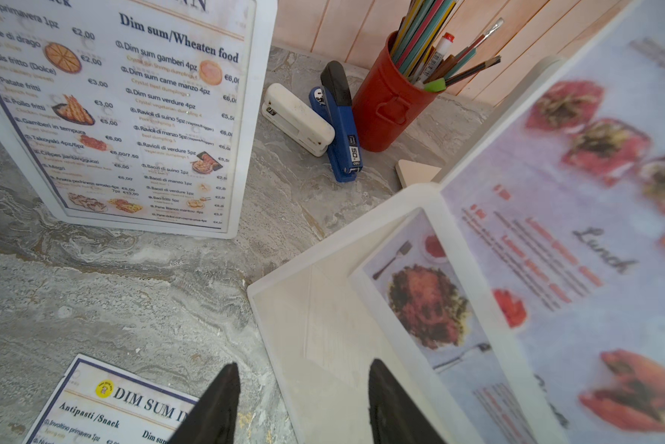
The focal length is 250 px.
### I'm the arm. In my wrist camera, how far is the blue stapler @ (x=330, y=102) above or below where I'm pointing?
up by 0.076 meters

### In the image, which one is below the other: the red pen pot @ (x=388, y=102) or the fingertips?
the fingertips

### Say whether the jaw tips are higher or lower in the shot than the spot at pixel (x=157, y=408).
higher

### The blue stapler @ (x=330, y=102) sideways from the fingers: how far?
right by 0.038 meters

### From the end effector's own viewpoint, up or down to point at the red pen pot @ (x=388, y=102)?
up

